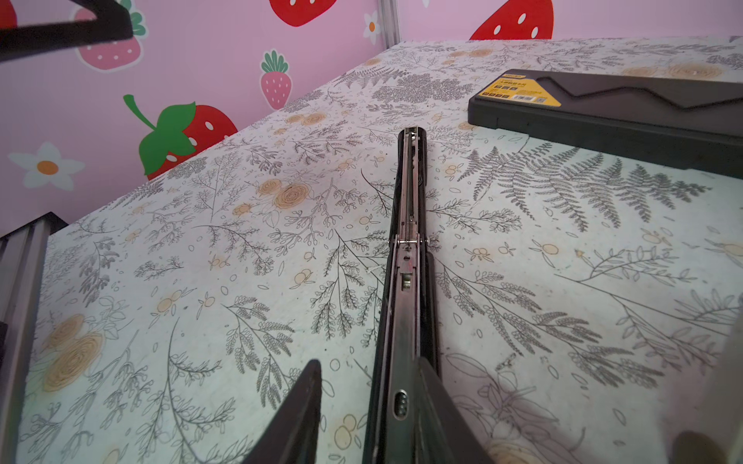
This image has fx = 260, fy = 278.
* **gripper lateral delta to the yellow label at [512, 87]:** Right 157 mm
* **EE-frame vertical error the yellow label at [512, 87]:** Up 86 mm
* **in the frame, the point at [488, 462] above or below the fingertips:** Below
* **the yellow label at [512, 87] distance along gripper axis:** 244 mm
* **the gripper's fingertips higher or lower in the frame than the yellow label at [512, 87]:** Lower
